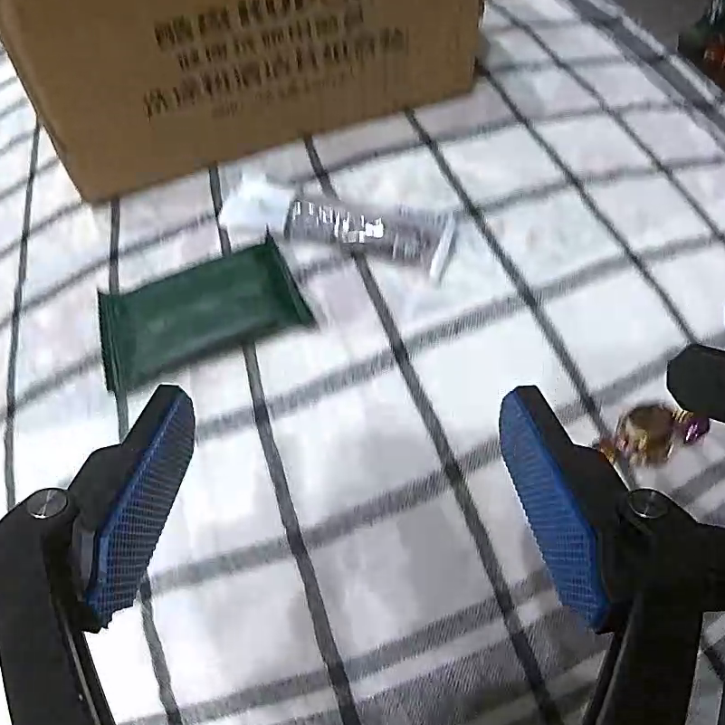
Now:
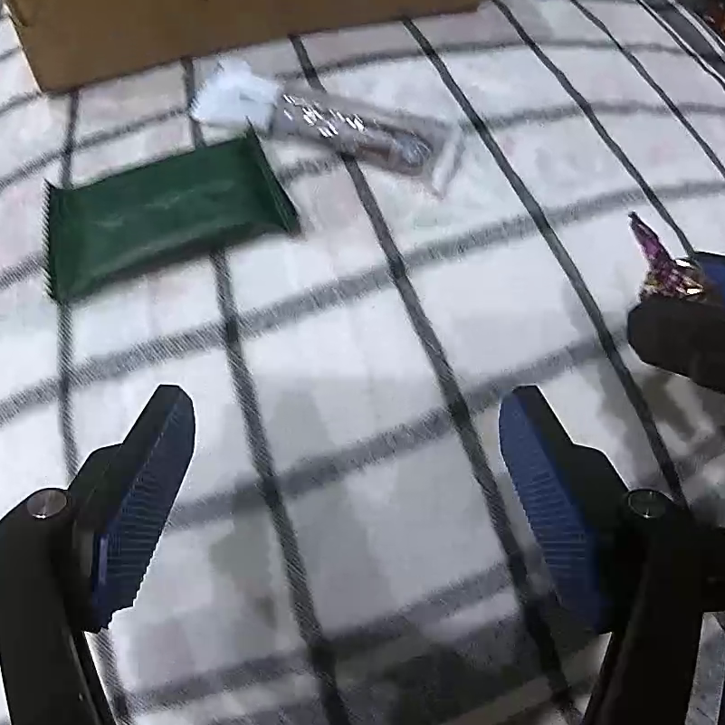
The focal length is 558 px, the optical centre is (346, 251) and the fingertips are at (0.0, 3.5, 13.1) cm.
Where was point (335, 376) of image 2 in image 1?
[348, 445]
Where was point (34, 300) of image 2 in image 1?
[95, 391]
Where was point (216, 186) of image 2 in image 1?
[243, 289]
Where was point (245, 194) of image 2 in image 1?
[268, 294]
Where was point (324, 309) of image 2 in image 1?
[338, 389]
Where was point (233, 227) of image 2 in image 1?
[259, 324]
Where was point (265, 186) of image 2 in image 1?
[284, 286]
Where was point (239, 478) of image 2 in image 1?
[269, 532]
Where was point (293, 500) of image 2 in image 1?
[315, 550]
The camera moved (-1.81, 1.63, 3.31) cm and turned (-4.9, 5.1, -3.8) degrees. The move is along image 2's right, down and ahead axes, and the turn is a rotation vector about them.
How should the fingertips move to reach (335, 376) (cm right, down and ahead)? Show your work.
Same point in image 1: (348, 445)
Lens distortion: small
Without the rotation = (348, 445) rotated by (4.9, -5.1, 3.8) degrees = (288, 392)
Shift in x = 288 - 335 = -47 px
Pixels from centre = 288 - 346 = -58 px
Depth = (focal length * move right - pixels from centre * move ahead) / shift = (558 * (-1.81) - (-58) * 3.31) / (-47) = (-1009.98 - (-191.98)) / (-47) = -818 / (-47) = 17.4 cm
Right of the camera = (x - centre x) * depth / focal length = (335 - 346) * 17.4 / 558 = -0.3 cm
Down from the camera = (y - centre y) * depth / focal length = (376 - 251) * 17.4 / 558 = 3.9 cm
Offset = (right, down, depth) - fingertips = (-0.3, 3.9, 17.4) - (0.0, 3.5, 13.1) = (-0.3, 0.4, 4.3) cm
Would the fingertips close on that exact spot? no
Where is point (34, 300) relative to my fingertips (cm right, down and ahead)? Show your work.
Same point in image 1: (95, 391)
Lens distortion: too large to triangulate
Depth by eye: about 18.0 cm
Right of the camera: about -11.4 cm
Down from the camera: about 1.8 cm
Offset = (right, down, depth) - fingertips = (-11.4, 1.8, 18.0) - (0.0, 3.5, 13.1) = (-11.4, -1.7, 4.9) cm
Would the fingertips close on that exact spot? no
